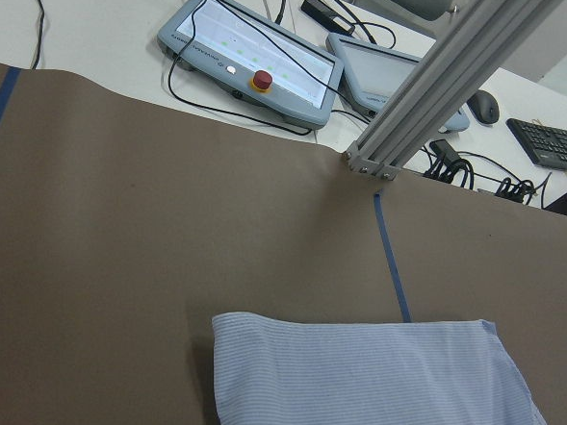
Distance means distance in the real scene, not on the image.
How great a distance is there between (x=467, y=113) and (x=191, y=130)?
79.5 centimetres

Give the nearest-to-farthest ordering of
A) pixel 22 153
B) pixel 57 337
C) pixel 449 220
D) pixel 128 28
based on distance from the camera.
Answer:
pixel 57 337 → pixel 22 153 → pixel 449 220 → pixel 128 28

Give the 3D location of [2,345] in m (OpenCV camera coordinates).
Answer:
(-0.181, 0.086, 0.284)

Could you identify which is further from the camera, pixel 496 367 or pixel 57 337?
pixel 496 367

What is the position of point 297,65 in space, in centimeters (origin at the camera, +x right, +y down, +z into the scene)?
(2.5, -25.7, 78.5)

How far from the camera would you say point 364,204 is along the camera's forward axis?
525mm

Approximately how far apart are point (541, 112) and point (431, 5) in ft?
3.632

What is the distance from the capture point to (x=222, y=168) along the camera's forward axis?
1.510ft

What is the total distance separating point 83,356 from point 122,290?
0.183ft

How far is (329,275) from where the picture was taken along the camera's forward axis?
1.440 feet

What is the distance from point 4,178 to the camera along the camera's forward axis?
350 millimetres

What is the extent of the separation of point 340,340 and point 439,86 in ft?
0.887

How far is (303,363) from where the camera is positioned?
1.217 ft

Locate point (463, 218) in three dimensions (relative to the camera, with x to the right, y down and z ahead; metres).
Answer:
(0.238, 0.008, 0.598)

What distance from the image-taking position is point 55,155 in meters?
0.383

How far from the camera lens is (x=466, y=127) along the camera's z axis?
36.82 inches

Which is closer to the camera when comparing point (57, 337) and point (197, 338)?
point (57, 337)

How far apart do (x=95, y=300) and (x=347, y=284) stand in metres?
0.232

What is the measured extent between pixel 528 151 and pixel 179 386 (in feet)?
3.369

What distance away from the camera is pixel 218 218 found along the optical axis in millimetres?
419

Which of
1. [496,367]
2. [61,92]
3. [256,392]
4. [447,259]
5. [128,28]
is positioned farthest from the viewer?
[128,28]

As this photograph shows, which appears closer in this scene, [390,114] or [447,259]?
[390,114]

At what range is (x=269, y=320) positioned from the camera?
1.238 feet
